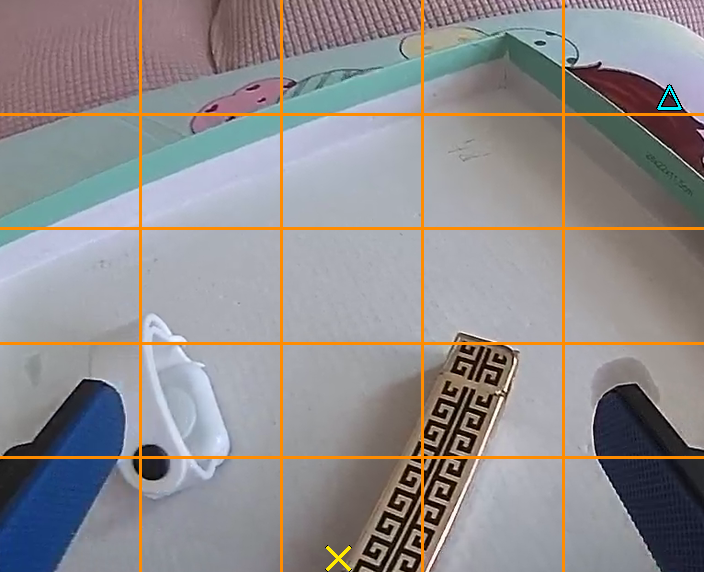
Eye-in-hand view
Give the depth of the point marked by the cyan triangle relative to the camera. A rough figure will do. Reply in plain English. Maybe 248 millimetres.
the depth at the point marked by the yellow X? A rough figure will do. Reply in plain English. Around 148 millimetres.
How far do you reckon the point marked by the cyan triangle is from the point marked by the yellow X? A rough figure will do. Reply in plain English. My estimate is 261 millimetres.
